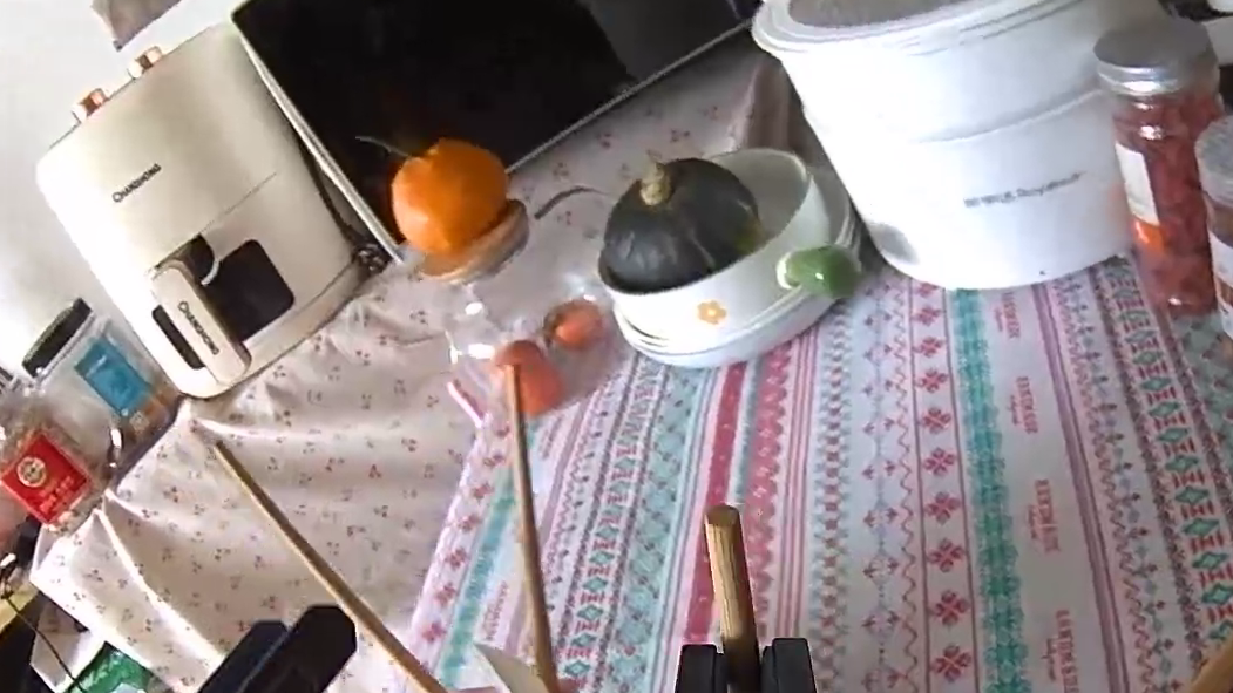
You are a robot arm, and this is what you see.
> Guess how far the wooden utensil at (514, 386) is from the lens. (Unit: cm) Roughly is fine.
60
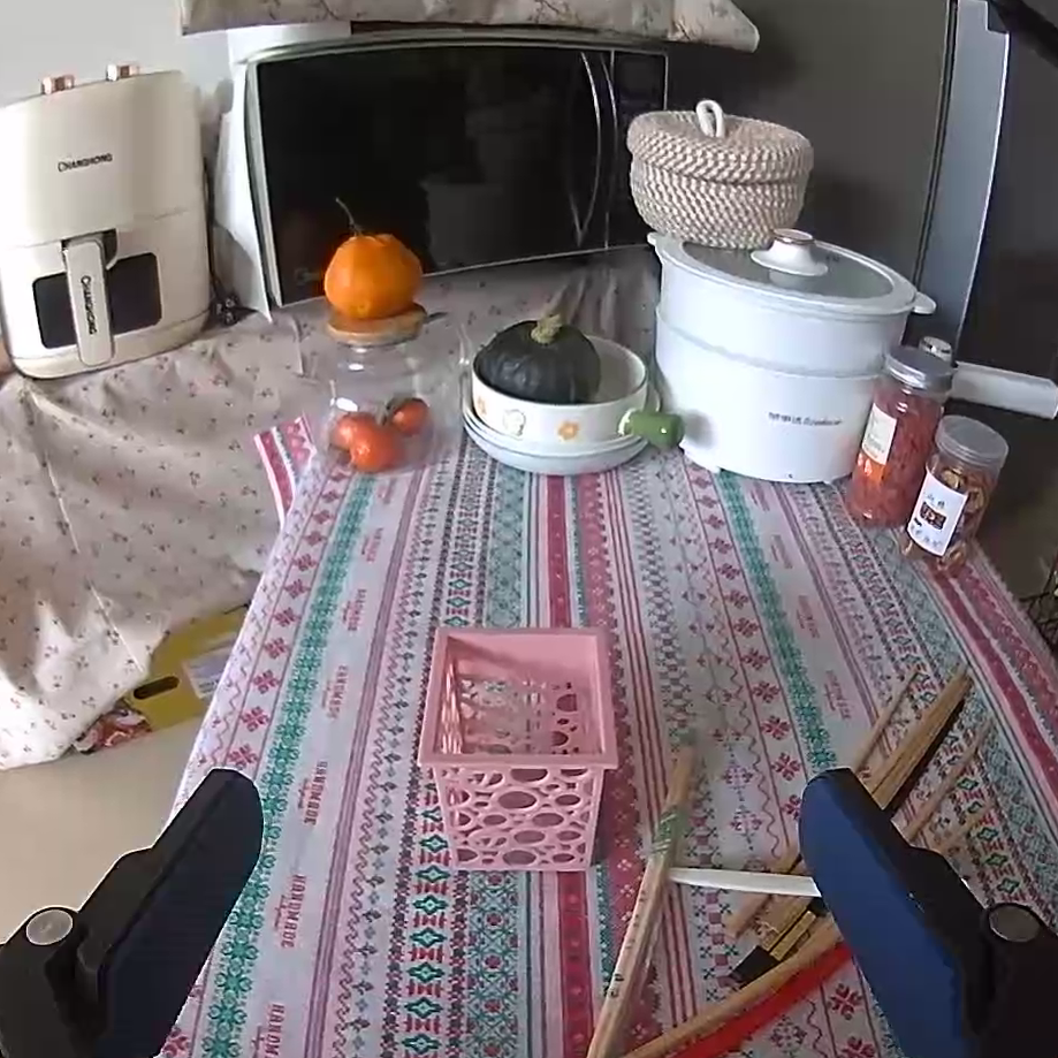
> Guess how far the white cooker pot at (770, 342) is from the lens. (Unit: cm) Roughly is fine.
51
